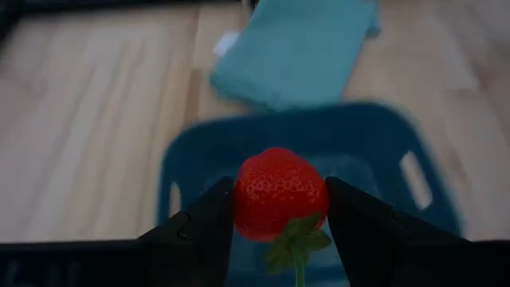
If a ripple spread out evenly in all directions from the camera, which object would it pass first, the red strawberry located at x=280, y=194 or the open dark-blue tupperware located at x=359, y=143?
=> the red strawberry
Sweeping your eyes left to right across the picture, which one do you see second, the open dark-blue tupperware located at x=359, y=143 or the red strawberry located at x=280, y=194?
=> the open dark-blue tupperware
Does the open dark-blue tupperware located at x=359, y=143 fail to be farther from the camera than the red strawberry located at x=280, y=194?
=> no
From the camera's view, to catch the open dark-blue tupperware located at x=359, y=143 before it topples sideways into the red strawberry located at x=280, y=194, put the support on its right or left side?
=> left
